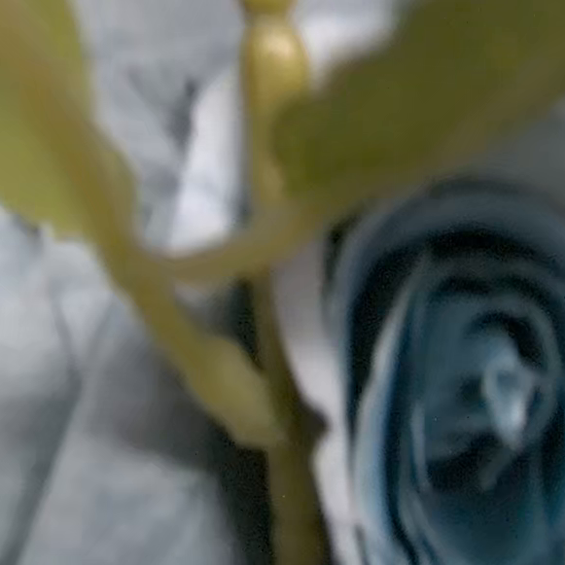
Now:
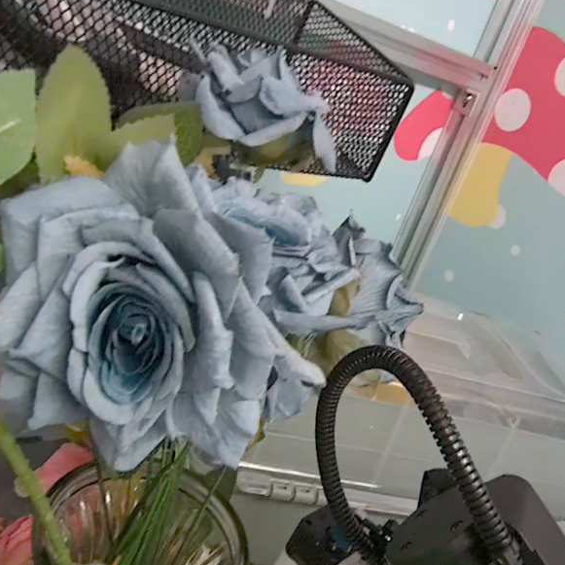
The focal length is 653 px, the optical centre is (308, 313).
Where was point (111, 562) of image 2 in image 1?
out of view
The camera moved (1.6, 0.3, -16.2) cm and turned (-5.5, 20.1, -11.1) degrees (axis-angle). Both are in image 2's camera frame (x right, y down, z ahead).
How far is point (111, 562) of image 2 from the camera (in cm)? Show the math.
Same point in image 1: out of view, so can't triangulate
Depth by eye ~ 28.3 cm
